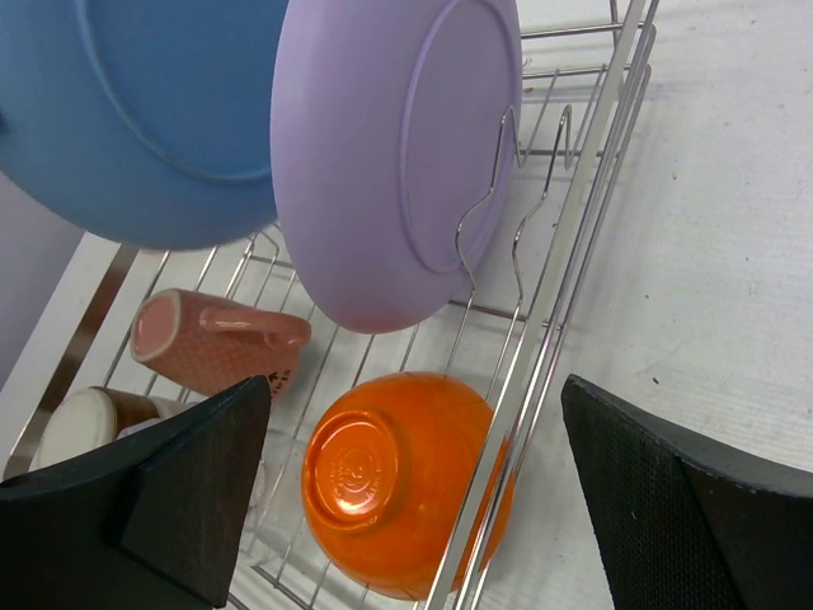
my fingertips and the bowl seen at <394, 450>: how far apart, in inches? 3.2
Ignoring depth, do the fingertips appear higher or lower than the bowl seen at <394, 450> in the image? higher
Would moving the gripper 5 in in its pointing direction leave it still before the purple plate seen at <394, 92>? no
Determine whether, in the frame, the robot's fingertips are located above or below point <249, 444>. above
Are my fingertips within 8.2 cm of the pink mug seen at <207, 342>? no
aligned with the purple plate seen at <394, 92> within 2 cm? no
